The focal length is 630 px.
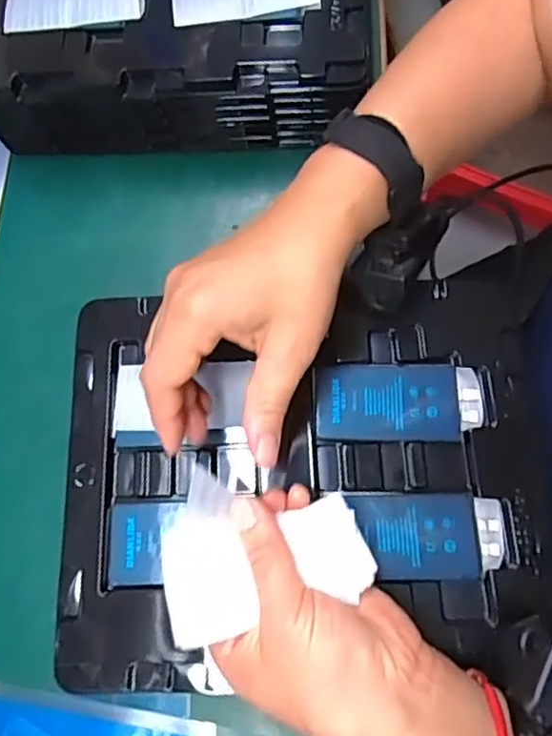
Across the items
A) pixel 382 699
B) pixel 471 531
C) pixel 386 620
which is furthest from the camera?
pixel 471 531

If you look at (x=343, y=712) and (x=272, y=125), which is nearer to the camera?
(x=343, y=712)

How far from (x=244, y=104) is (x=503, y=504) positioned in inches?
11.46

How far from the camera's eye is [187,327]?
0.282 m

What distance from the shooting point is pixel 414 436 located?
1.257 feet

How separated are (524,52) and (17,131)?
0.349 meters

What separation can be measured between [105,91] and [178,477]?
0.827 ft

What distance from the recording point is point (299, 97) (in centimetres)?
39.2

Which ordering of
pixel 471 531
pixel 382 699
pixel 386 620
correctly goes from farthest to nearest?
pixel 471 531 → pixel 386 620 → pixel 382 699

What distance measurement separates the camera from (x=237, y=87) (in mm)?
385

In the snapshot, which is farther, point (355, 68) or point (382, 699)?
point (355, 68)

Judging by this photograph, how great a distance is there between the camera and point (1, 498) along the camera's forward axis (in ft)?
1.388

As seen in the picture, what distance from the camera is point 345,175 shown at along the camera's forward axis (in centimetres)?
29.8

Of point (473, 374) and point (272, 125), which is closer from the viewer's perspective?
point (473, 374)

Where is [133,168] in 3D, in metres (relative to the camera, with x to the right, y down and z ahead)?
(-0.111, -0.156, 0.464)

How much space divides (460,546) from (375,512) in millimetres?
48

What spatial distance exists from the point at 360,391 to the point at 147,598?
0.167 meters

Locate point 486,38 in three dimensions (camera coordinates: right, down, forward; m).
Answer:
(0.122, -0.190, 0.338)

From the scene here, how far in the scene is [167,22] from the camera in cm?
39.2

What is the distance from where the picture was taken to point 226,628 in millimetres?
298

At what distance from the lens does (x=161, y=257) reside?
450 millimetres

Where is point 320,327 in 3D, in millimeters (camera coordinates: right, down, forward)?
(20, -21, 294)

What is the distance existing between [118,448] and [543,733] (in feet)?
0.816
